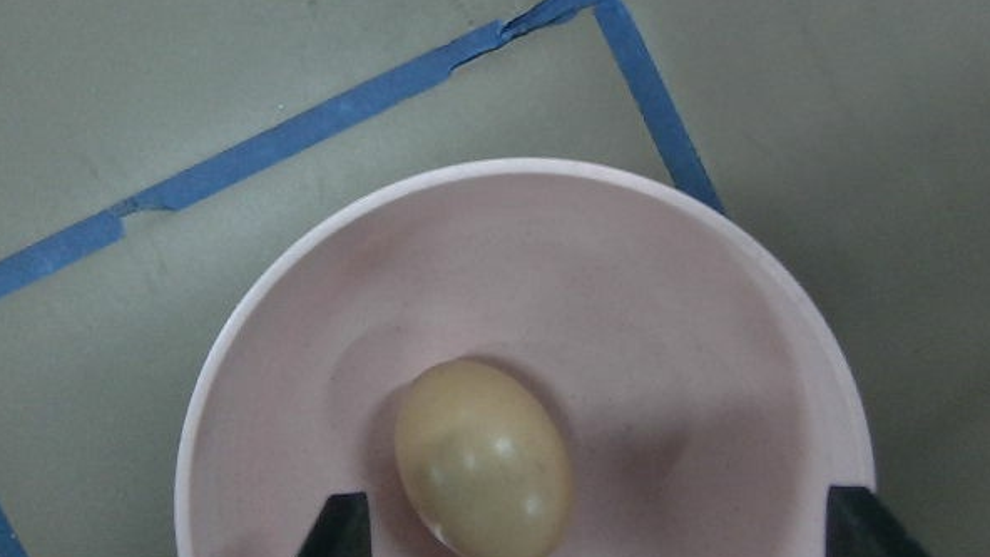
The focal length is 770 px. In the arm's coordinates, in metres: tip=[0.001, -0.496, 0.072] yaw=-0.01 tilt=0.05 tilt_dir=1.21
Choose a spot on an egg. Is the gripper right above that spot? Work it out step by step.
Egg: at (485, 474)
Where the gripper would land: (572, 418)
Gap right in the picture ≈ -0.024 m
Gap up in the picture ≈ -0.003 m
Picture right, in the arm's axes = (cos(yaw), sin(yaw)) = (cos(-0.01), sin(-0.01)) = (1.000, -0.010)
Picture up, in the arm's axes = (-sin(yaw), cos(yaw)) = (0.010, 1.000)
Move = gap right × picture right + gap up × picture up = -0.024 × (1.000, -0.010) + (-0.003) × (0.010, 1.000) = (-0.024, -0.003) m
Goal = tip + move = (0.001, -0.496) + (-0.024, -0.003) = (-0.023, -0.499) m
Length of the move = √((-0.024)² + (-0.003)²) = 0.024 m
Lined up (within 0.02 m)? 0.024 ≥ 0.02, so no
